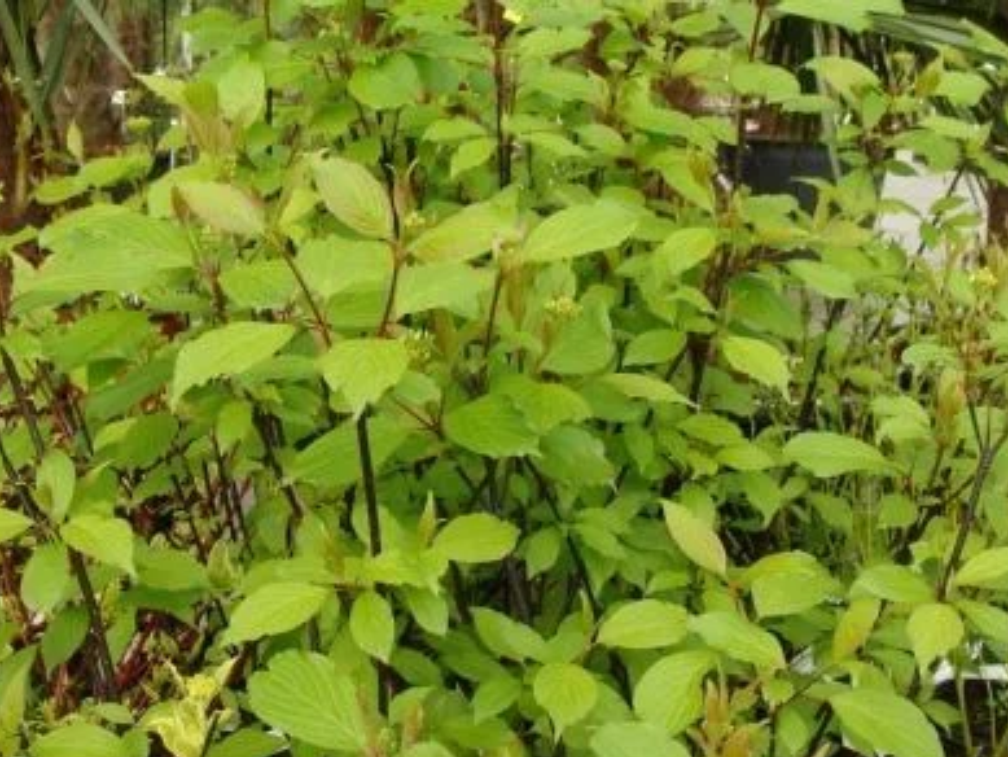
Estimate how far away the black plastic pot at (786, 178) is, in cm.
410.2
